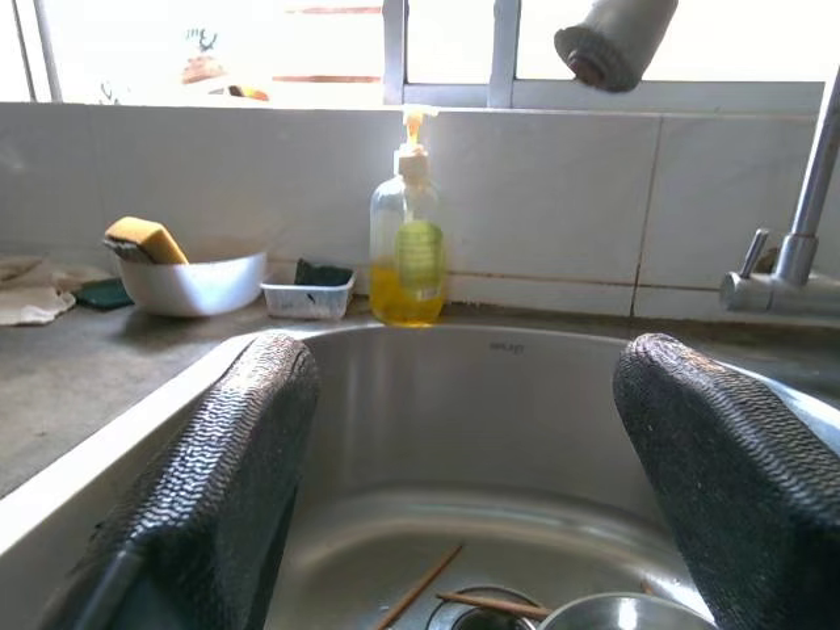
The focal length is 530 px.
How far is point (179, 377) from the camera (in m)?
0.369
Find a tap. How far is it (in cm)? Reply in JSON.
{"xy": [792, 289], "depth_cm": 38.6}
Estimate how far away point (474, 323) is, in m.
0.505
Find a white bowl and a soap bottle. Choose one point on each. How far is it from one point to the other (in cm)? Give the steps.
White bowl: pixel (197, 289), depth ~ 46.6 cm
Soap bottle: pixel (407, 236), depth ~ 47.0 cm
Difference across the image ~ 19.2 cm
Depth difference = 47.0 - 46.6 = 0.4 cm
Total distance = sqrt(difference across the image**2 + depth difference**2) = sqrt(19.2**2 + 0.4**2) = 19.2 cm
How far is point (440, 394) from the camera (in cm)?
50.4
